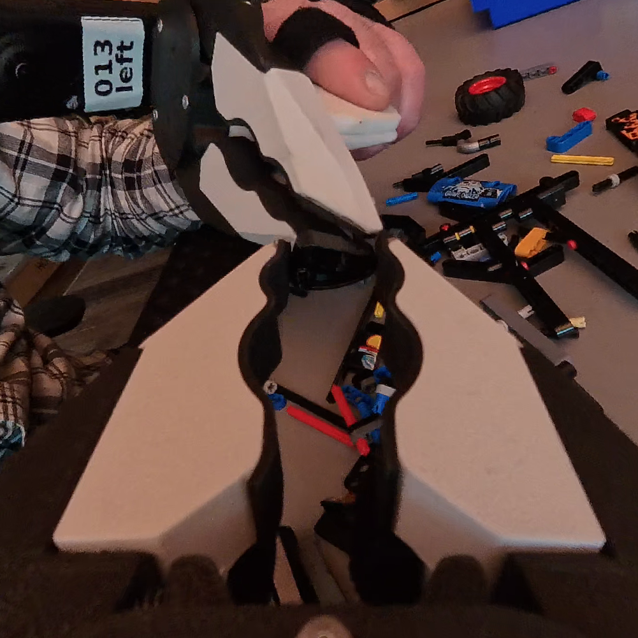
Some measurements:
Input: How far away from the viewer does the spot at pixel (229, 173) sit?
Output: ~7.8 in
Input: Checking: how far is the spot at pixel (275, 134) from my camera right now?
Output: ~6.4 in
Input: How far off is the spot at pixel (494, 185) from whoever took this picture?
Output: ~13.0 in
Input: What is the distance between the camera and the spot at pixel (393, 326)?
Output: ~4.1 in
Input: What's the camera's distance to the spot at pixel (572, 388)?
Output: ~3.4 in
